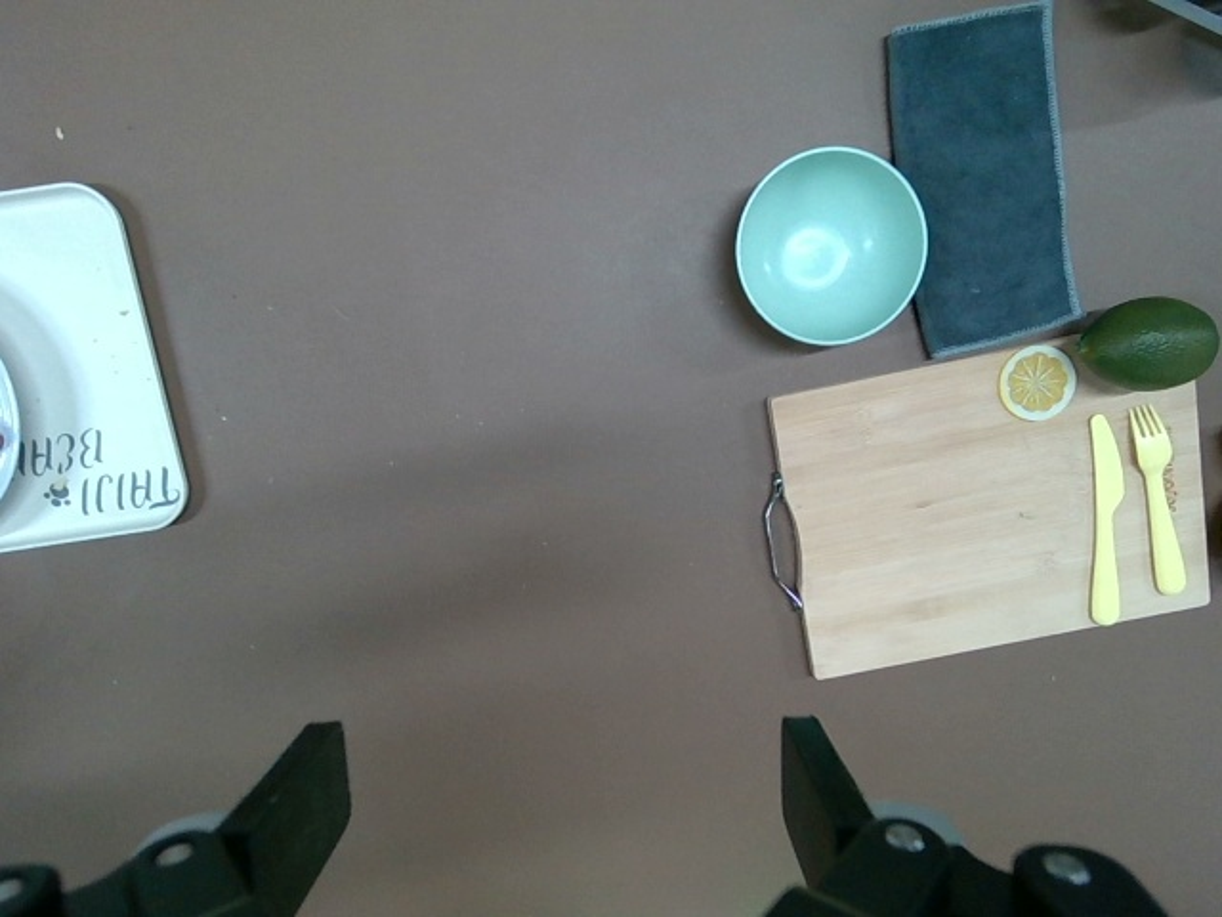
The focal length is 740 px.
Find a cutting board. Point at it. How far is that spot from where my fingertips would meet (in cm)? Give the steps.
Where the fingertips would meet: at (566, 730), depth ≈ 16.4 cm
Cutting board: at (944, 511), depth ≈ 58.1 cm
Ahead = object depth - fingertip depth = 58.1 - 16.4 = 41.7 cm
Right of the fingertips ≈ 27.0 cm
Down from the fingertips ≈ -2.1 cm
Distance = sqrt(ahead^2 + right^2 + down^2) = sqrt(41.7^2 + 27.0^2 + (-2.1)^2) = 49.7 cm
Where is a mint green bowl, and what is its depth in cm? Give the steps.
Position in the image: (833, 237)
Opposite edges: (788, 159), (874, 330)
Size in pixels = sqrt((874 - 788)^2 + (330 - 159)^2) = 191 px
Physical size ≈ 13.4 cm
Depth = focal length * physical size / size in pixels = 740 * 13.4 / 191 = 51.9 cm
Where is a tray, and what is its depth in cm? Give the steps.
Position in the image: (100, 463)
Opposite edges: (93, 191), (93, 537)
Size in pixels = 537 - 191 = 346 px
Physical size ≈ 26.7 cm
Depth = focal length * physical size / size in pixels = 740 * 26.7 / 346 = 57.1 cm
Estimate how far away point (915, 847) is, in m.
0.10
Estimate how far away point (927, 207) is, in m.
0.55
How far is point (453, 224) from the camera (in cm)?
55.5
